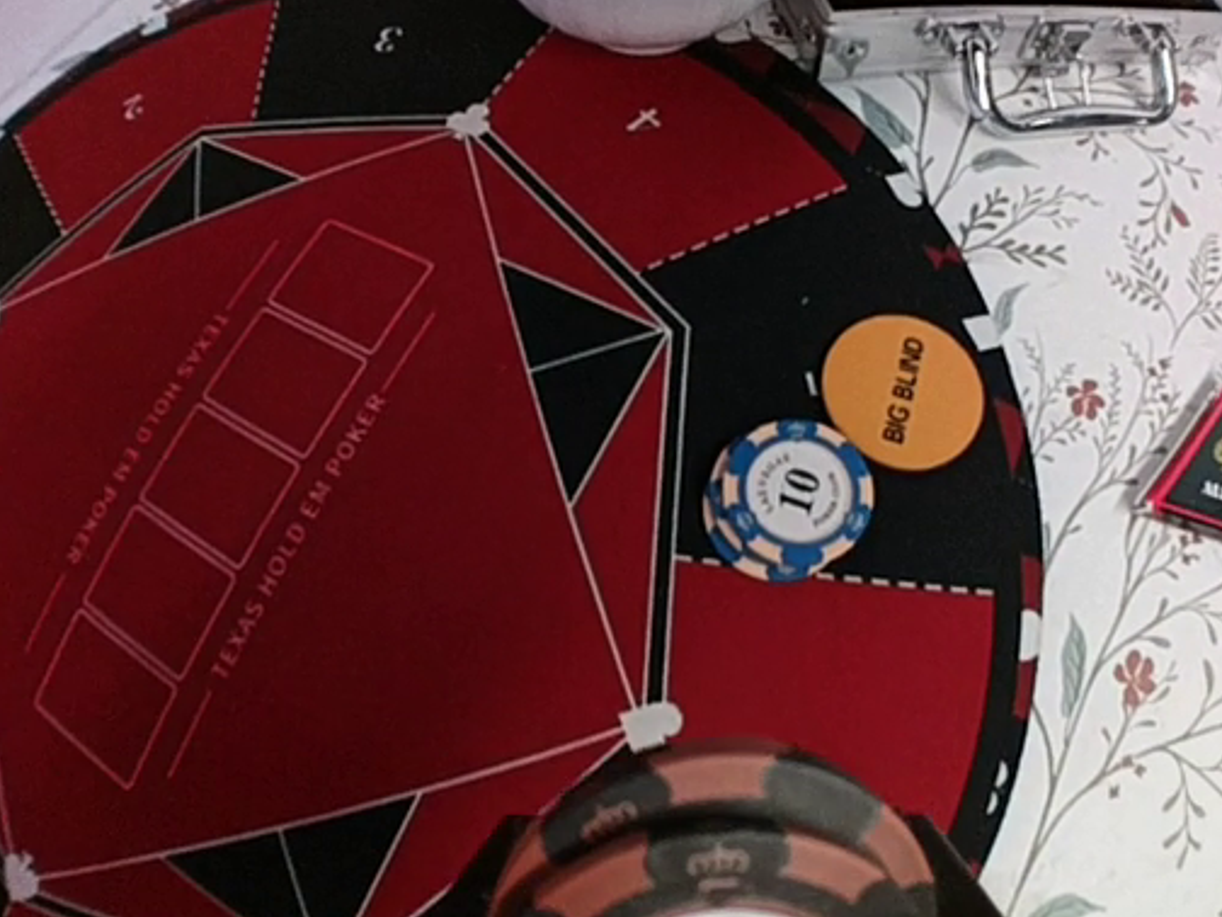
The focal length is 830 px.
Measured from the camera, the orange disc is 23.5 cm away.
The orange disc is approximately 4.8 cm in width.
